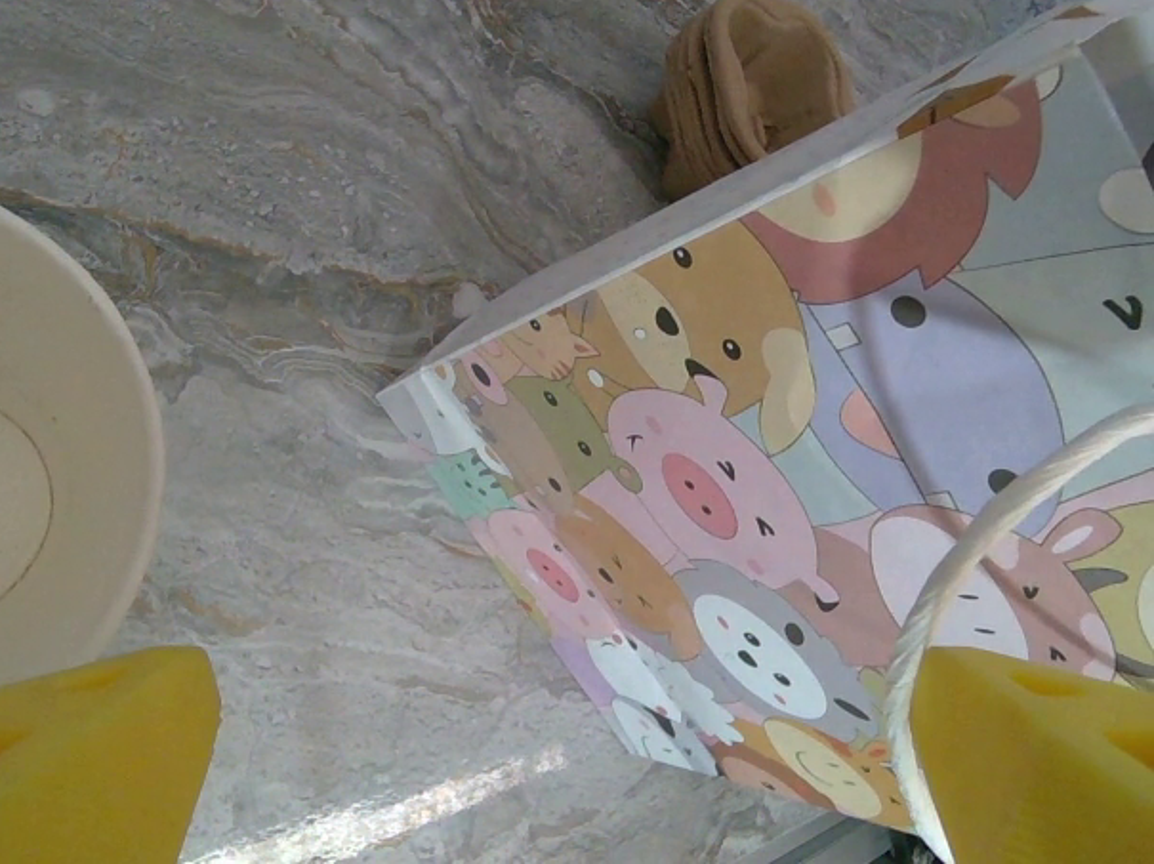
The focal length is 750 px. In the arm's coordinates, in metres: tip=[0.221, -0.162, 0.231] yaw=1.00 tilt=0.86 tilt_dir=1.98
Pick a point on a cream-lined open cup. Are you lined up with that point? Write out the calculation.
Cream-lined open cup: at (10, 500)
Going straight down, the gripper lands at: (239, 618)
Gap right in the picture ≈ -0.070 m
Gap up in the picture ≈ 0.033 m
Picture right, in the arm's axes = (cos(yaw), sin(yaw)) = (cos(1.00), sin(1.00)) = (0.540, 0.841)
Picture up, in the arm's axes = (-sin(yaw), cos(yaw)) = (-0.841, 0.540)
Move = gap right · picture right + gap up · picture up = -0.070 · (0.540, 0.841) + 0.033 · (-0.841, 0.540) = (-0.066, -0.041) m
Target = tip + move = (0.221, -0.162) + (-0.066, -0.041) = (0.155, -0.203) m
Length of the move = √((-0.066)² + (-0.041)²) = 0.078 m
Lined up (within 0.02 m)? 0.078 ≥ 0.02, so no
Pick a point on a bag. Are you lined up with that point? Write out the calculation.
Bag: at (790, 424)
Going straight down, the gripper lands at: (239, 618)
Gap right in the picture ≈ 0.072 m
Gap up in the picture ≈ 0.046 m
Picture right, in the arm's axes = (cos(yaw), sin(yaw)) = (cos(1.00), sin(1.00)) = (0.540, 0.841)
Picture up, in the arm's axes = (-sin(yaw), cos(yaw)) = (-0.841, 0.540)
Move = gap right · picture right + gap up · picture up = 0.072 · (0.540, 0.841) + 0.046 · (-0.841, 0.540) = (0.000, 0.085) m
Target = tip + move = (0.221, -0.162) + (0.000, 0.085) = (0.221, -0.077) m
Length of the move = √(0.000² + 0.085²) = 0.085 m
Lined up (within 0.02 m)? 0.085 ≥ 0.02, so no
